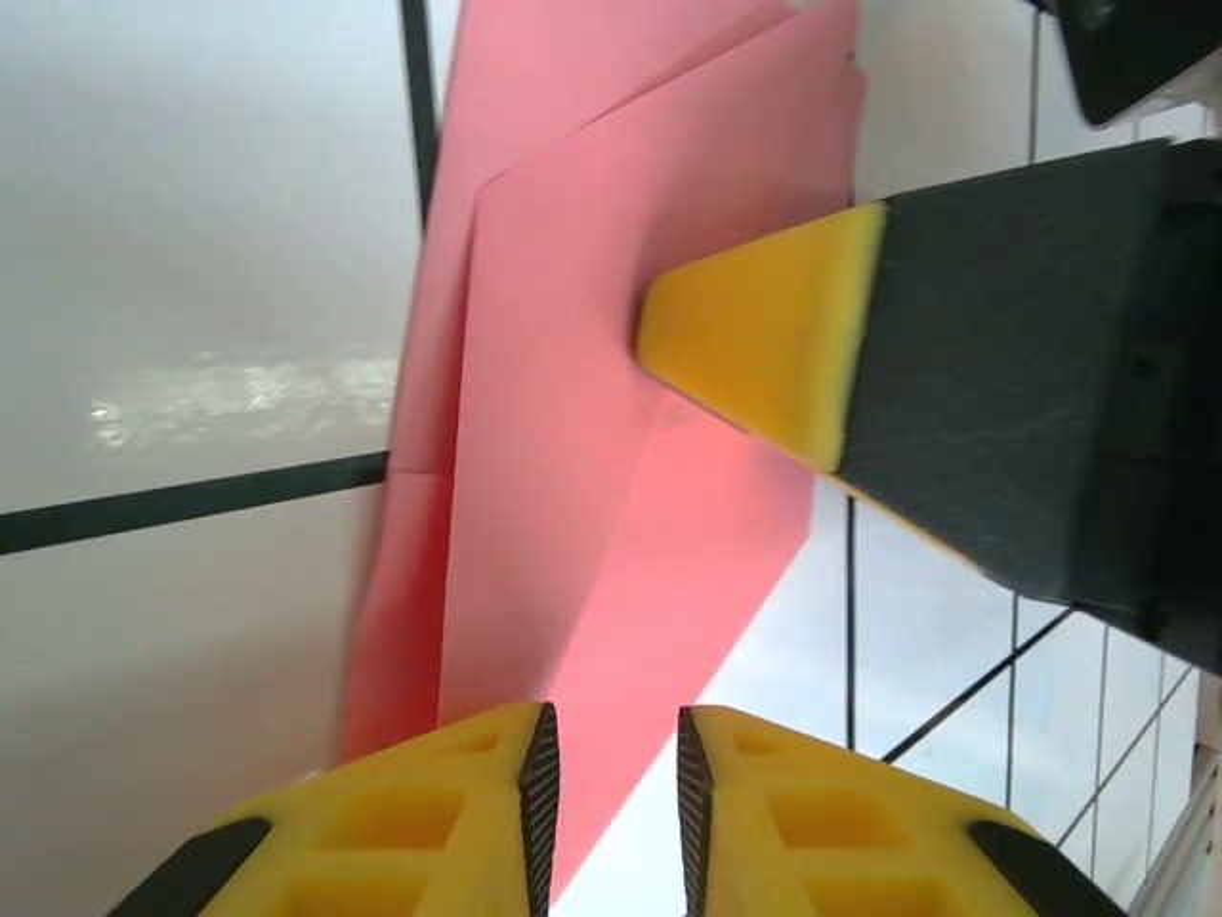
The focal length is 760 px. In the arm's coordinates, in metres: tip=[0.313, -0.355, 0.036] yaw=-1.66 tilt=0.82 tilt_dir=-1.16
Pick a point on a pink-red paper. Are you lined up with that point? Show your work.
Pink-red paper: pixel (621, 530)
Going straight down, the gripper lands at: (500, 680)
Gap right in the picture ~ 0.023 m
Gap up in the picture ~ 0.019 m
Picture right, in the arm's axes = (cos(yaw), sin(yaw)) = (cos(-1.66), sin(-1.66)) = (-0.089, -0.996)
Picture up, in the arm's axes = (-sin(yaw), cos(yaw)) = (0.996, -0.089)
Move = gap right * picture right + gap up * picture up = 0.023 * (-0.089, -0.996) + 0.019 * (0.996, -0.089) = (0.017, -0.025) m
New position = tip + move = (0.313, -0.355) + (0.017, -0.025) = (0.330, -0.380) m
Distance to move = sqrt(0.017**2 + (-0.025)**2) = 0.030 m
Lined up (within 0.02 m)? 0.030 >= 0.02, so no
